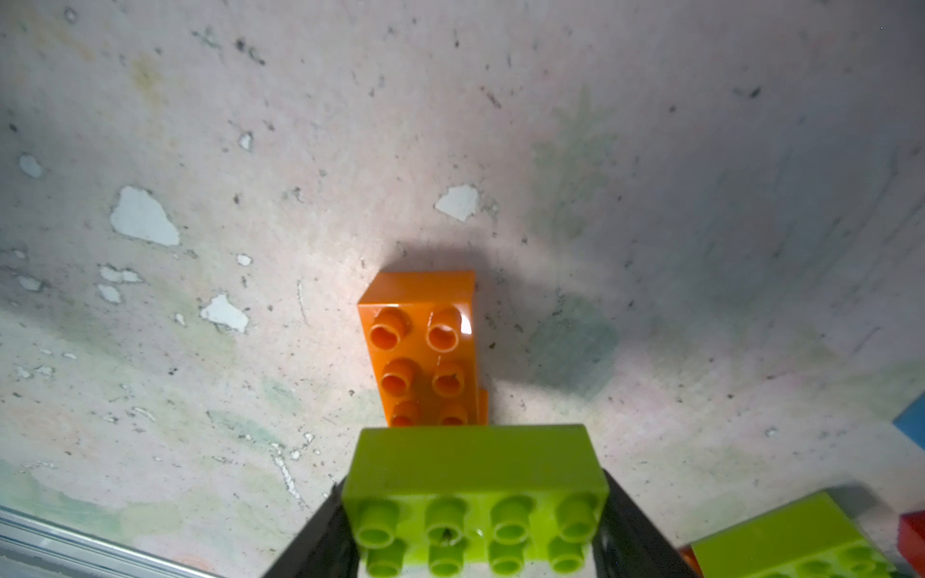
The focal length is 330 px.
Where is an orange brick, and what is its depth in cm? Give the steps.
Location: (416, 308)
Endpoints: (370, 355), (475, 343)
Apparent span = √((475 - 370)² + (355 - 343)²) = 106 px
Actual span ≈ 3.1 cm
Distance = focal length · actual span / apparent span = 330 · 3.1 / 106 = 9.7 cm
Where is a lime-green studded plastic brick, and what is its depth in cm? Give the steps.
Location: (454, 496)
Endpoints: (343, 503), (606, 498)
Apparent span = √((606 - 343)² + (503 - 498)²) = 263 px
Actual span ≈ 5.6 cm
Distance = focal length · actual span / apparent span = 330 · 5.6 / 263 = 7.0 cm
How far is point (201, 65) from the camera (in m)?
0.084
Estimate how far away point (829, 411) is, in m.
0.119
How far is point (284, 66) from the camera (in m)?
0.082
